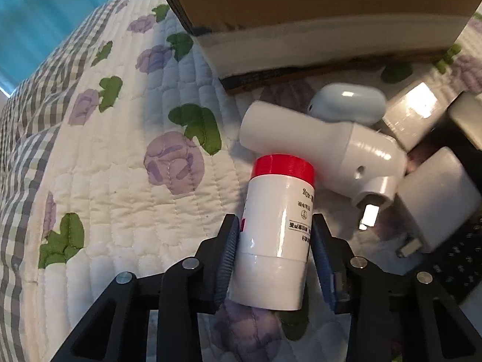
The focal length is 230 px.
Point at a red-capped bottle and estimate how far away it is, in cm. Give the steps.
Position in the image: (277, 224)
Endpoints: (240, 226), (310, 237)
Size in pixels = sqrt((310 - 240)^2 + (237 - 226)^2) = 71 px
Actual size: about 3.4 cm
Depth = focal length * actual size / size in pixels = 230 * 3.4 / 71 = 11.0 cm
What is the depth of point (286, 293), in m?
0.091
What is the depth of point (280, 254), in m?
0.095
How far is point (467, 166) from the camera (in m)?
0.104
